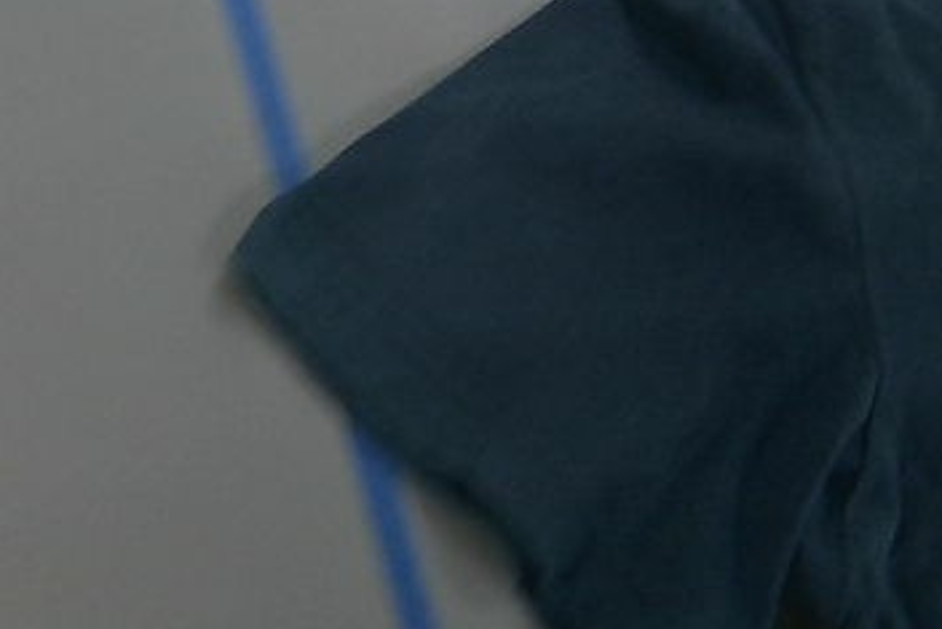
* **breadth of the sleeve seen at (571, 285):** 0.16 m
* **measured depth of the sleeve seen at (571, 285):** 0.36 m
